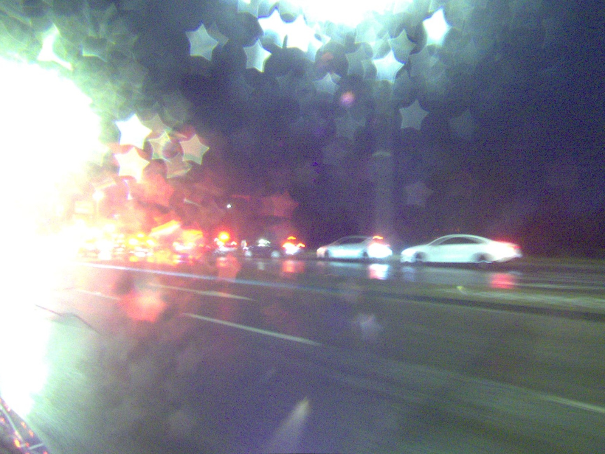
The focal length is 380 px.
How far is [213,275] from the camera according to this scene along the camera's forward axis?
13.1 m

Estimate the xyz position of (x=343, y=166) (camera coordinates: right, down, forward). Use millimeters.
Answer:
(4140, -5967, 38308)

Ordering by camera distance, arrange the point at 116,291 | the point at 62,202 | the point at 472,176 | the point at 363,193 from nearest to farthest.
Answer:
the point at 116,291
the point at 472,176
the point at 363,193
the point at 62,202

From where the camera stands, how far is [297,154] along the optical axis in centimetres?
4593

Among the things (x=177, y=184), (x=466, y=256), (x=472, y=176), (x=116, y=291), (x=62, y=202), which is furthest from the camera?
(x=62, y=202)

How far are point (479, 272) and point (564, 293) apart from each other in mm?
8642

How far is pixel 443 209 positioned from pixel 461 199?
160 centimetres

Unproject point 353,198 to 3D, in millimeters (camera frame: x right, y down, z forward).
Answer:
(5141, -2864, 38276)

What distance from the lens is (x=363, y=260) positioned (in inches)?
800

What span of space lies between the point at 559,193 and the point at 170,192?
2073 inches

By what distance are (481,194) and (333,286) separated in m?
26.3

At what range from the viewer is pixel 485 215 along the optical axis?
32471 millimetres

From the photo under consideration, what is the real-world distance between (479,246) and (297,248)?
1153 centimetres

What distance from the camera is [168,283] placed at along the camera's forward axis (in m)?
12.2

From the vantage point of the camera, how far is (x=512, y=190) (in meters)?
31.5

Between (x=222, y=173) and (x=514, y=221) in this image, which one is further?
(x=222, y=173)

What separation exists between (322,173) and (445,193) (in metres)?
17.3

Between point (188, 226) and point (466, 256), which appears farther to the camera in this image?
point (188, 226)

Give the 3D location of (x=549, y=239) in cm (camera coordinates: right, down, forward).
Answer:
(2585, 124, 3939)

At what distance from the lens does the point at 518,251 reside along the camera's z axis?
15465 millimetres

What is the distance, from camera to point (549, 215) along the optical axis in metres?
51.7

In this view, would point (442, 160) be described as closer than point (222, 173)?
Yes

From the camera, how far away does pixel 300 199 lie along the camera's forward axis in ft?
152
